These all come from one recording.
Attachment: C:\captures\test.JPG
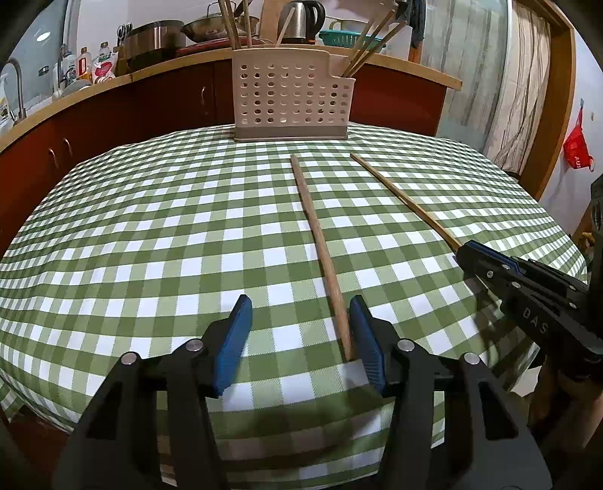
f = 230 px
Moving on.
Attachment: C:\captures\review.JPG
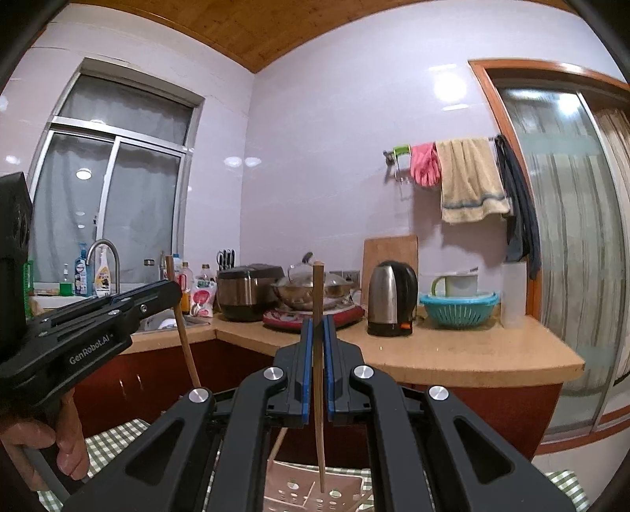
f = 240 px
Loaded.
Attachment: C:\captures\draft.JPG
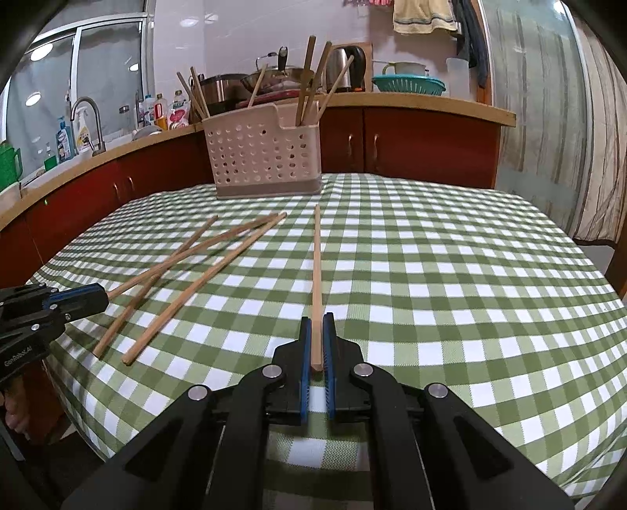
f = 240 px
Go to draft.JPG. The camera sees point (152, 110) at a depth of 90.5 cm.
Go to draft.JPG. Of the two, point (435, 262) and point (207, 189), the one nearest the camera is point (435, 262).
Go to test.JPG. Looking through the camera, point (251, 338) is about 11.4 cm away.
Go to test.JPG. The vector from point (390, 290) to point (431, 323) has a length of 3.6 cm.
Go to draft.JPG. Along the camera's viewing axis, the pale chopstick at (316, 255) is 20.1 cm out.
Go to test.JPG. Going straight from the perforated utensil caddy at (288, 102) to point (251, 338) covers 31.0 cm.
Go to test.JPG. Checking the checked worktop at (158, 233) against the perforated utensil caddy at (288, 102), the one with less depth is the checked worktop.
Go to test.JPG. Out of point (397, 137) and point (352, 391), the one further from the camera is point (397, 137).
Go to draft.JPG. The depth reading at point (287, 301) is 16.6 cm.
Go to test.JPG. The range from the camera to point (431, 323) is 12.3 cm.
